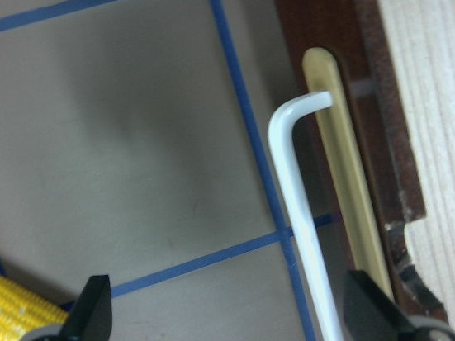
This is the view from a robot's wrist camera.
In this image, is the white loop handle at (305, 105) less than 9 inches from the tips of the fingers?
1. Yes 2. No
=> 1. Yes
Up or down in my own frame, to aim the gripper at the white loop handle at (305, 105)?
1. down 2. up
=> 2. up
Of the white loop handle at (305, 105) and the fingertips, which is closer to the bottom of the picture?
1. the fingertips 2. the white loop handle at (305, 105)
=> 1. the fingertips
